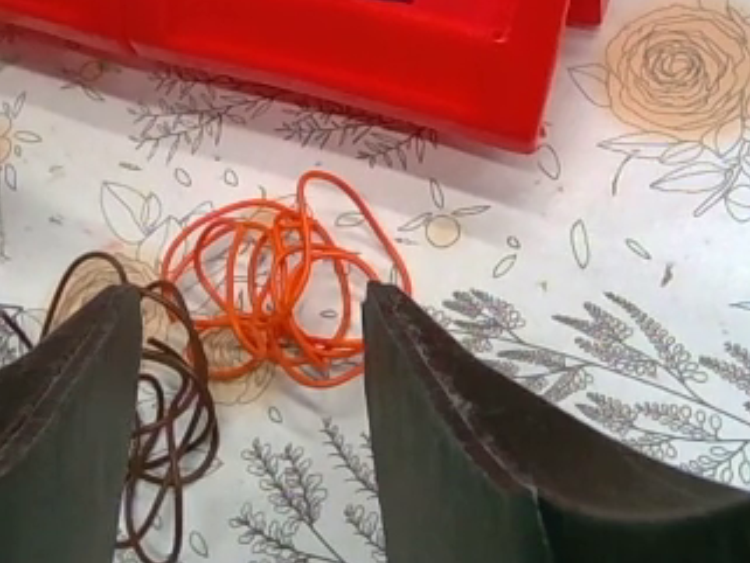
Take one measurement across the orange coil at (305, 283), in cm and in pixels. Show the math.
True size ~ 5.5 cm
Edge pixels: (207, 331), (391, 243)
Size in the image = sqrt((391 - 207)**2 + (331 - 243)**2) = 204 px
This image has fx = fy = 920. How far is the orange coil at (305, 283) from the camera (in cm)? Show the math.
Depth = focal length * true size / size in the image = 920 * 5.5 / 204 = 24.8 cm
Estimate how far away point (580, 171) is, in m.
0.24
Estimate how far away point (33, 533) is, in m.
0.08
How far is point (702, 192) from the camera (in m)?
0.23
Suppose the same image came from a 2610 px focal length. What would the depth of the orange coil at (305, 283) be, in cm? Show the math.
Depth = focal length * true size / size in the image = 2610 * 5.5 / 204 = 70.4 cm
